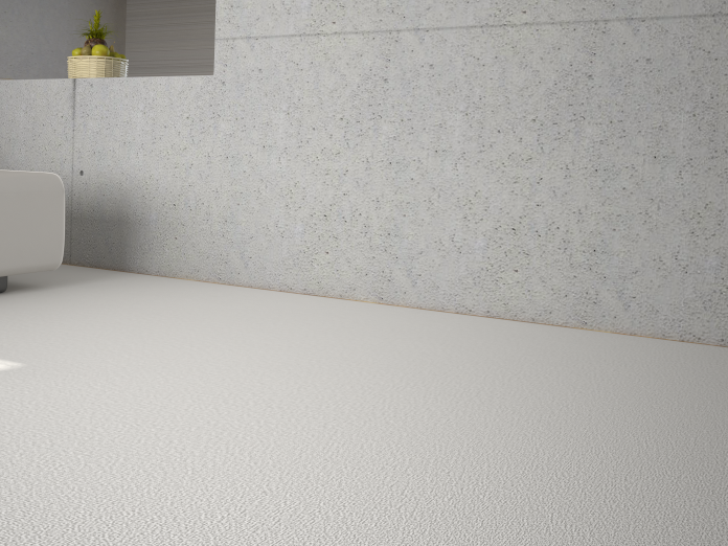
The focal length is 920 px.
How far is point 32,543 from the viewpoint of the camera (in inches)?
60.6

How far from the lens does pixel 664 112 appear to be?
3.46 m

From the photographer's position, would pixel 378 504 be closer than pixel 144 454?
Yes

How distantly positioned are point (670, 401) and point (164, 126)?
113 inches

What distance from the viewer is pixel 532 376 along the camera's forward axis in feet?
9.42

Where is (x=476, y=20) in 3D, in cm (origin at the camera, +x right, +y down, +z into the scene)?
(47, -104, 375)

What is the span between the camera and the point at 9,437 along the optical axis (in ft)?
6.74

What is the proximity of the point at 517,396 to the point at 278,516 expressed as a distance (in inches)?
42.4

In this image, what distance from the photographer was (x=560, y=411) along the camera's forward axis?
8.17 feet

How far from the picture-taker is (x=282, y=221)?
4289 millimetres

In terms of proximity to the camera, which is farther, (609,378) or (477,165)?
(477,165)

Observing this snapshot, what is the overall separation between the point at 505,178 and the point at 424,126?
42cm

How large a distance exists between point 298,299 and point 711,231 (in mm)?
1695

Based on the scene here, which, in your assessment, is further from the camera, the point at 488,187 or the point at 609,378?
the point at 488,187

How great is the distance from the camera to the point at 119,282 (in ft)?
14.3

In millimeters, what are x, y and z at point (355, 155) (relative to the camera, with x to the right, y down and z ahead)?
(-38, -520, 4076)

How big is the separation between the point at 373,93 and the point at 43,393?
212 cm

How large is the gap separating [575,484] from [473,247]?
78.1 inches

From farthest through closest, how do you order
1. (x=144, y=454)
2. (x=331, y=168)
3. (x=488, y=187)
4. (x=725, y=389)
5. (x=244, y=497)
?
(x=331, y=168) → (x=488, y=187) → (x=725, y=389) → (x=144, y=454) → (x=244, y=497)

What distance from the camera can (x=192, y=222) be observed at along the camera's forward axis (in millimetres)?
4536

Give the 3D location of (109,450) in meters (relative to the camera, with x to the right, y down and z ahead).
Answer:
(-0.55, 0.38, 2.01)

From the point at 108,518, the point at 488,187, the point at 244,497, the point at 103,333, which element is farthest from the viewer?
the point at 488,187

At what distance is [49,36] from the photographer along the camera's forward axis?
351 inches
